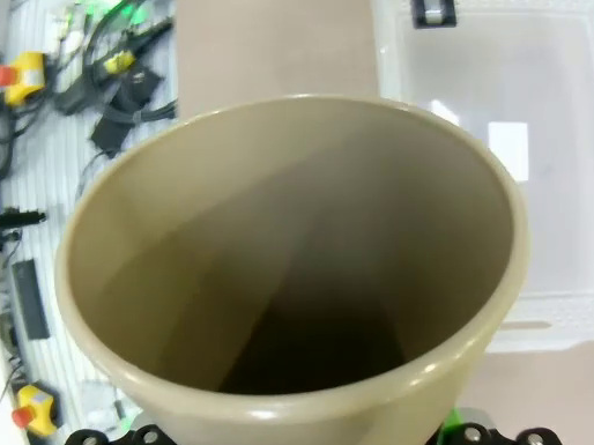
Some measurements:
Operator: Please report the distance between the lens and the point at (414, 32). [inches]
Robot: 13.9 inches
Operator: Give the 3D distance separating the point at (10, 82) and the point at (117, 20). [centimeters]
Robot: 21.8 centimeters
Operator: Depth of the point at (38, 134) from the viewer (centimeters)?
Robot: 65.4 centimeters
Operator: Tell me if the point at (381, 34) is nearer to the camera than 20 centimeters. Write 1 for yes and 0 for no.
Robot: 0
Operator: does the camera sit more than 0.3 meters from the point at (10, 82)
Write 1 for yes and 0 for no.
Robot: 1
